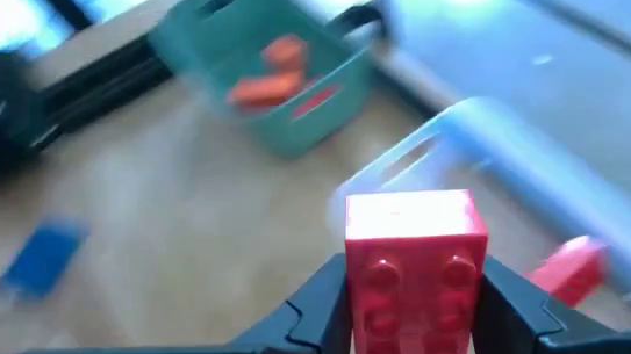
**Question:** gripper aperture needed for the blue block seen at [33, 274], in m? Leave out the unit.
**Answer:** 0.040

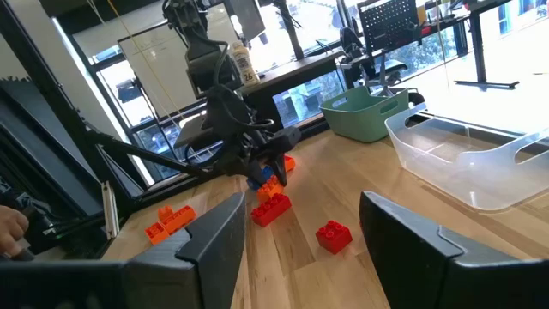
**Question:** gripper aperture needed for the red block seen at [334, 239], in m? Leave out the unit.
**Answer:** 0.037

